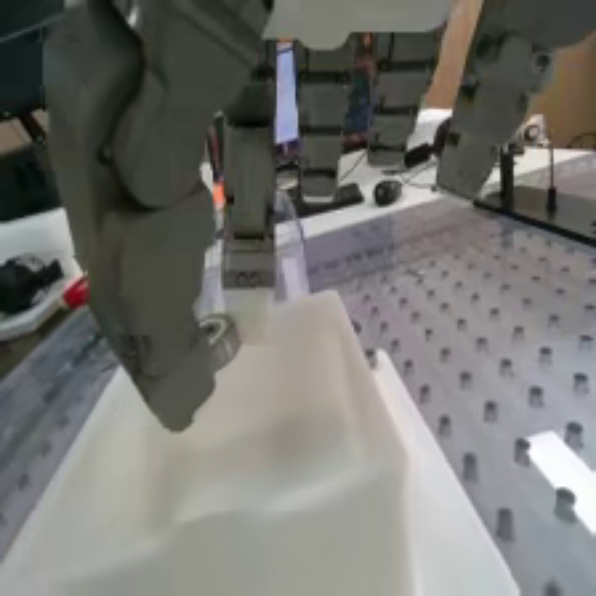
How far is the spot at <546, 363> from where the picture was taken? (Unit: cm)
approximately 20.3 cm
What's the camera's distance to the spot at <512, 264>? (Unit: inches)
approximately 12.3 in
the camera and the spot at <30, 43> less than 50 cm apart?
no
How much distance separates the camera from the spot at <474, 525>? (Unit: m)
approximately 0.138 m
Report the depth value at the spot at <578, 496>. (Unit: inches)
approximately 5.5 in
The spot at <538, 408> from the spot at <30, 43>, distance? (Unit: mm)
approximately 1392 mm
